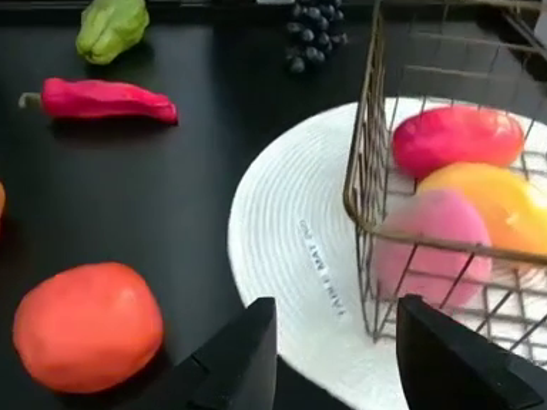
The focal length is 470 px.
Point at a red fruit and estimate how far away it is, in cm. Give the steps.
Position in the image: (87, 319)
Edge pixels: (60, 273), (115, 384)
Span in pixels = sqrt((115 - 60)**2 + (384 - 273)**2) = 124 px
Physical span ~ 6.7 cm
Distance = focal length * physical span / span in pixels = 470 * 6.7 / 124 = 25.4 cm
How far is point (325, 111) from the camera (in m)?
0.476
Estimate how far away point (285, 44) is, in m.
0.567
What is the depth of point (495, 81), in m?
0.532
